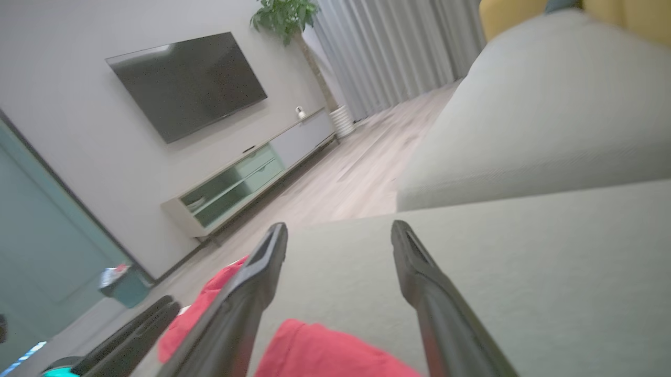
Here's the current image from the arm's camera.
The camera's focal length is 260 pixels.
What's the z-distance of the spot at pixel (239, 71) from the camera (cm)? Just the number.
264.9
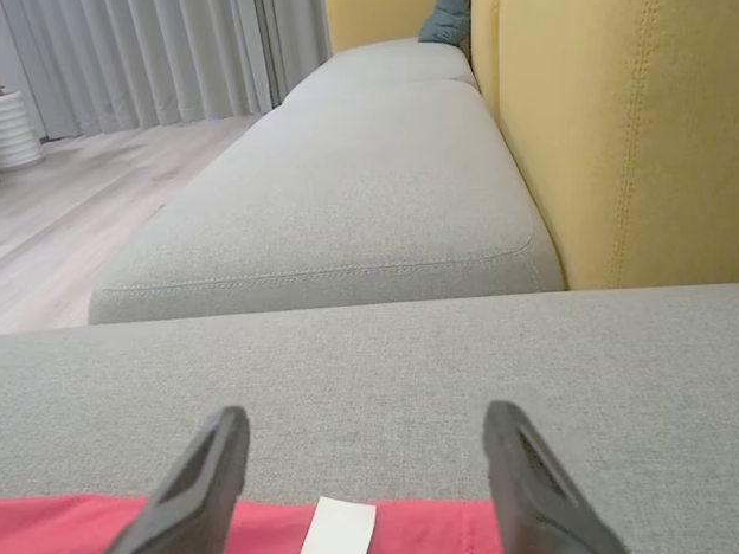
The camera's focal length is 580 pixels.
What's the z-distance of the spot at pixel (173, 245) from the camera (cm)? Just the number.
72.1
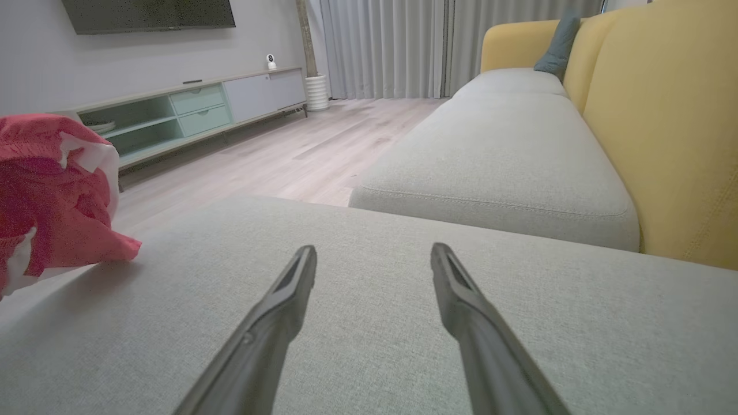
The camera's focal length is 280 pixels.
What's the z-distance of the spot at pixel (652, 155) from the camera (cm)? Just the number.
50.0
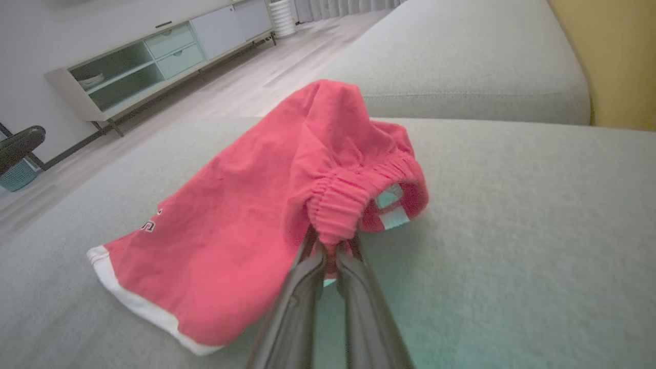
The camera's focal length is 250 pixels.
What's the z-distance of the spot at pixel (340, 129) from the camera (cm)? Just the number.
13.9
